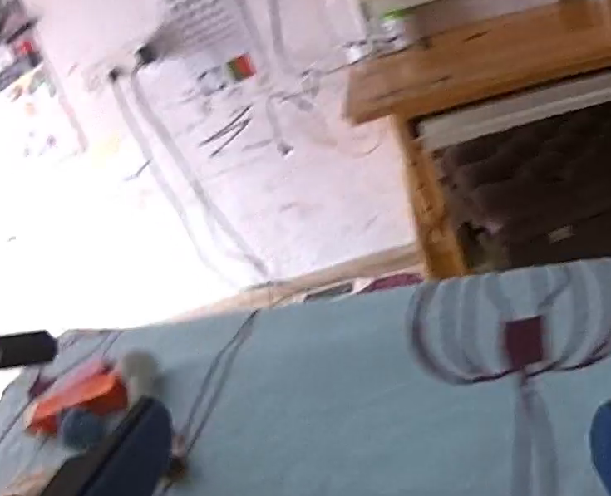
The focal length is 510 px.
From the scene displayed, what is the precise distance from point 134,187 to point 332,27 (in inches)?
34.52

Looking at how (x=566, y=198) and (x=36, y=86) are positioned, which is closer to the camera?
(x=566, y=198)

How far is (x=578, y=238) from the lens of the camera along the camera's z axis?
91.6cm

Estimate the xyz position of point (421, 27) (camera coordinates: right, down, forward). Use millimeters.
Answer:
(320, -644, 1364)

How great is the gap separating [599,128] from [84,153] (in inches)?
64.38

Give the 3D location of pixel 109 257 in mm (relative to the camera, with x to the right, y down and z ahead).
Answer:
(-774, 33, 1911)

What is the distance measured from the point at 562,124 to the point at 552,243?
1.267 feet

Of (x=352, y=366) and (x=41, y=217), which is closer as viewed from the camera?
(x=352, y=366)

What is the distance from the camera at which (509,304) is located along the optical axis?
0.942 ft

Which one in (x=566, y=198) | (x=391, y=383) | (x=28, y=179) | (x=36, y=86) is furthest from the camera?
(x=28, y=179)

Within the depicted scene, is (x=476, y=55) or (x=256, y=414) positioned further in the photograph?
(x=476, y=55)

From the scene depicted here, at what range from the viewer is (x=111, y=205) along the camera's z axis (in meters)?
1.80

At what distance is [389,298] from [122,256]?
1.73 meters

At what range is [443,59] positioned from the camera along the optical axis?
1.01 m

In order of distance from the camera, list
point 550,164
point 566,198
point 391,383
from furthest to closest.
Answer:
point 550,164 > point 566,198 > point 391,383

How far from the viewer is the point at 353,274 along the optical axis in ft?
5.78

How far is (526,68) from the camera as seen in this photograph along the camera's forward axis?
2.577ft

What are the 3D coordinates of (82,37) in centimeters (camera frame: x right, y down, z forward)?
(-77.0, -70.2, 150.9)

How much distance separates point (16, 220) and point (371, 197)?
57.39 inches

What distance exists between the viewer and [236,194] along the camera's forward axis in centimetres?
171.3

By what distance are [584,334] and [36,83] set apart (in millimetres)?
1896

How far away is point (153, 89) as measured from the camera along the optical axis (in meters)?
1.57

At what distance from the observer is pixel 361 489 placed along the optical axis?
222mm
